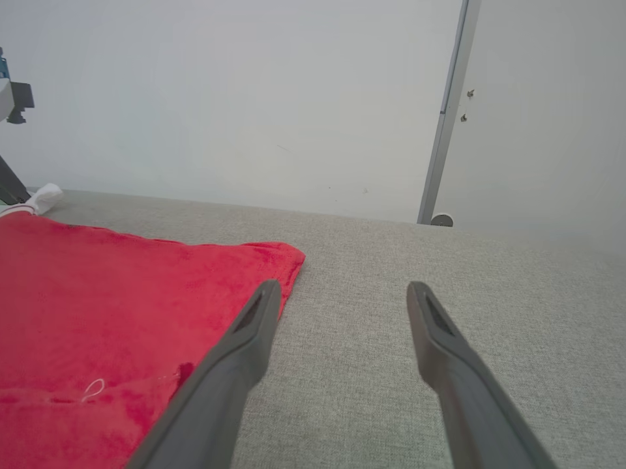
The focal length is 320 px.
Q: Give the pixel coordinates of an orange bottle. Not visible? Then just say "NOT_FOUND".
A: NOT_FOUND
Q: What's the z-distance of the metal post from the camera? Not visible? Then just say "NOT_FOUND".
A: I'd estimate 50.7 cm.
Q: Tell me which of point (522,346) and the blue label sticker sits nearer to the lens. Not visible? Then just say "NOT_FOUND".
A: NOT_FOUND
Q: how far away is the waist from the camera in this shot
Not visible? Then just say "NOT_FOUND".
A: NOT_FOUND
